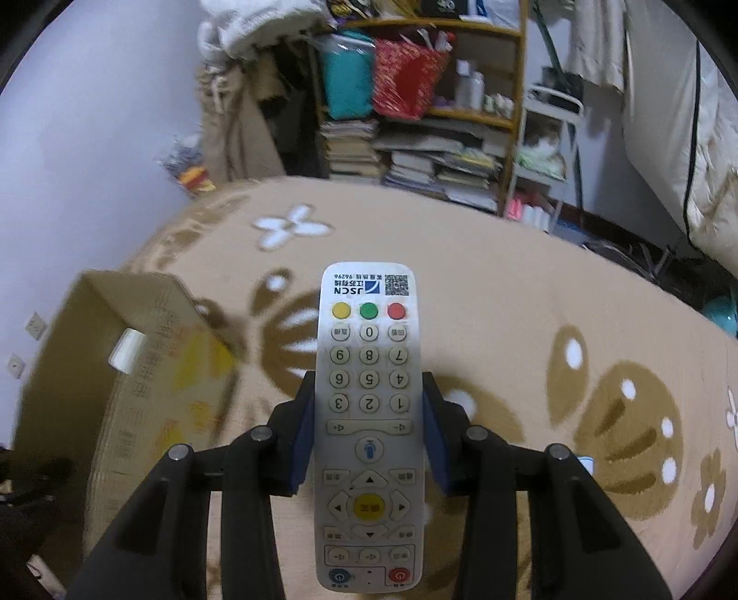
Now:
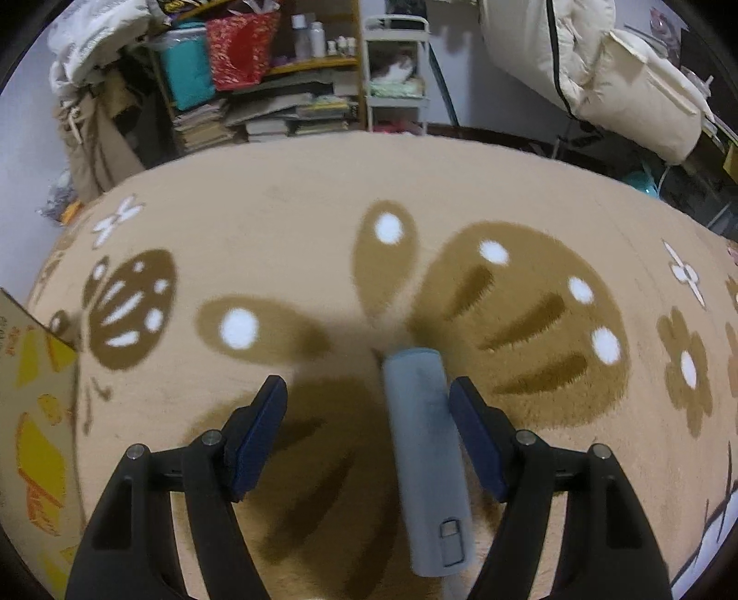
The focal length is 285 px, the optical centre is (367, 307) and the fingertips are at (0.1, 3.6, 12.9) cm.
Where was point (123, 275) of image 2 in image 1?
[315, 303]
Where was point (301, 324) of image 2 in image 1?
[508, 418]
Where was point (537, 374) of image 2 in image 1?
[629, 482]
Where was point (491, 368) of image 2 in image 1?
[607, 473]
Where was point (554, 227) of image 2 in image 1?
[665, 373]
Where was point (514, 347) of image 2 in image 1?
[623, 462]
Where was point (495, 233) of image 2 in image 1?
[632, 374]
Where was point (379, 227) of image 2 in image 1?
[568, 351]
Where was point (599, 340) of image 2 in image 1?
[666, 466]
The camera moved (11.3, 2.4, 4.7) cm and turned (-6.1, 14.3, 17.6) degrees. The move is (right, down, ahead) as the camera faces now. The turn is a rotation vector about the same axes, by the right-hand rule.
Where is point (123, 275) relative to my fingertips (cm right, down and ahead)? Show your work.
In image 1: (315, 303)
Lens distortion: too large to triangulate
Estimated depth: about 18.7 cm
Right of the camera: about -22.2 cm
Down from the camera: about -2.8 cm
Offset = (right, down, depth) - fingertips = (-22.2, -2.8, 18.7) - (0.1, 3.6, 12.9) = (-22.3, -6.4, 5.8) cm
Would the fingertips close on that exact spot? no
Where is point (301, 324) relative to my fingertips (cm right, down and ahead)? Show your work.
In image 1: (508, 418)
Lens distortion: too large to triangulate
Estimated depth: about 16.3 cm
Right of the camera = (x - centre x) * depth / focal length = (301 - 367) * 16.3 / 285 = -3.8 cm
Down from the camera = (y - centre y) * depth / focal length = (324 - 307) * 16.3 / 285 = 1.0 cm
Offset = (right, down, depth) - fingertips = (-3.8, 1.0, 16.3) - (0.1, 3.6, 12.9) = (-3.9, -2.6, 3.4) cm
Would the fingertips close on that exact spot? no
